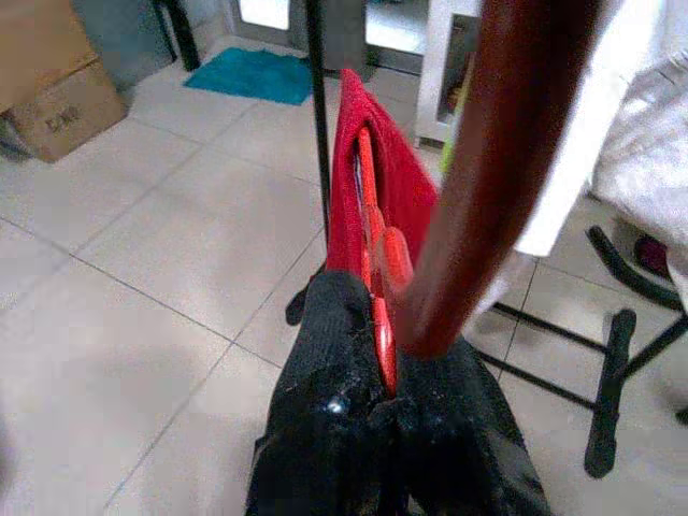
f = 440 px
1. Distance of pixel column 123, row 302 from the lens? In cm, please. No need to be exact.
101 cm.
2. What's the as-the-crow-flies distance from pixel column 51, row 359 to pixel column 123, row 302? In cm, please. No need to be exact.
18 cm.
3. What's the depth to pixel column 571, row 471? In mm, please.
760 mm.
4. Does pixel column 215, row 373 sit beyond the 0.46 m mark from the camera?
Yes.
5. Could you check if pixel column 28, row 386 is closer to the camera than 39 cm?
No.
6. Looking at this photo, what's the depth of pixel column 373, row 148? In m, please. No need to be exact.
0.13 m.
